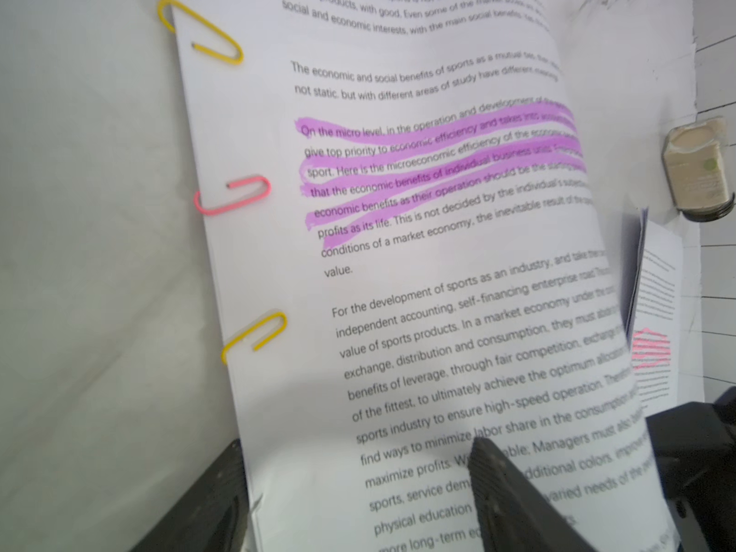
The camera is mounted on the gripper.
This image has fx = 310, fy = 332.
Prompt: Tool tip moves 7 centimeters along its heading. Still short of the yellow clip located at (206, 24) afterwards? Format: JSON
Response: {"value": false}

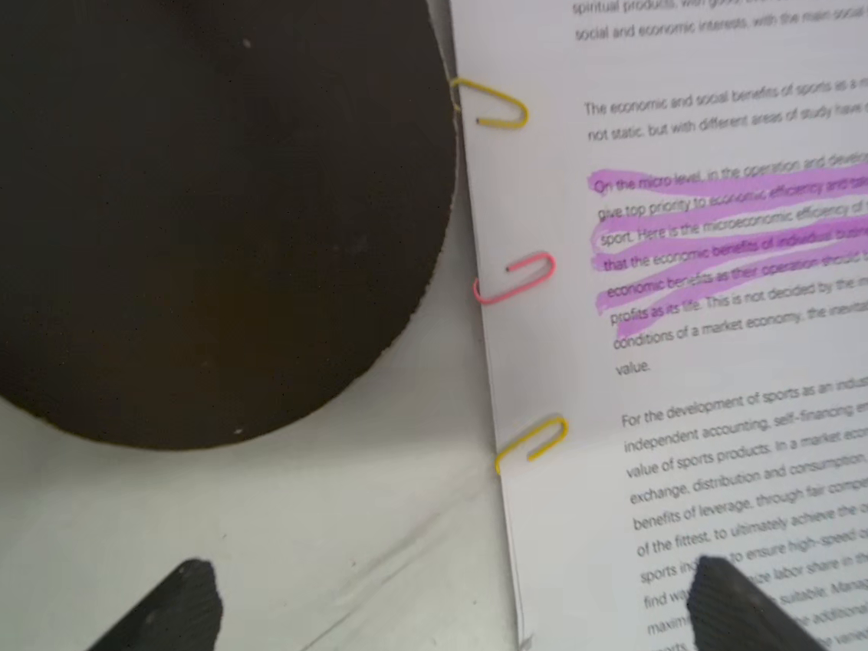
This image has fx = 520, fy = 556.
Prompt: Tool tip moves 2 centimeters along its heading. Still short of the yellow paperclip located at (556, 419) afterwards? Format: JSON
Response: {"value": true}

